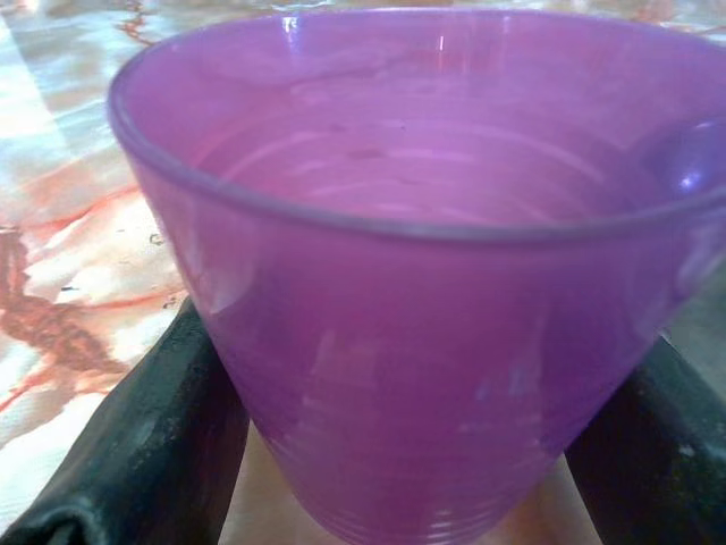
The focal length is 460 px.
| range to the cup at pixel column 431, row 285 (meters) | 0.045 |
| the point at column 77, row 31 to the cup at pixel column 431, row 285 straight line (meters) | 0.438 |
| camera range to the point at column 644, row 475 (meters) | 0.060 |
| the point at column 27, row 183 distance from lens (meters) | 0.188 |
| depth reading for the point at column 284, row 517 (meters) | 0.085 |
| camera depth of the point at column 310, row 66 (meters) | 0.081 |
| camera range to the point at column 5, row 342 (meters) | 0.125 |
